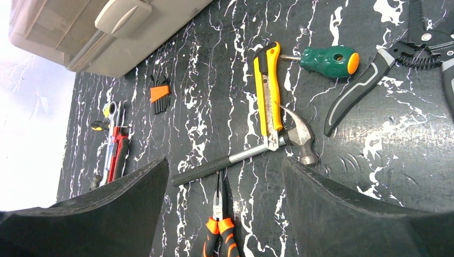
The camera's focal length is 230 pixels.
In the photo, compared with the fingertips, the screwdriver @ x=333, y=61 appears higher.
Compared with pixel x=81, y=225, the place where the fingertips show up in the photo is higher.
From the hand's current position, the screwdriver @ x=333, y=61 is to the right.
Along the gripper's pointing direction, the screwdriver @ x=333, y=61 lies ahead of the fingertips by 12.7 cm.
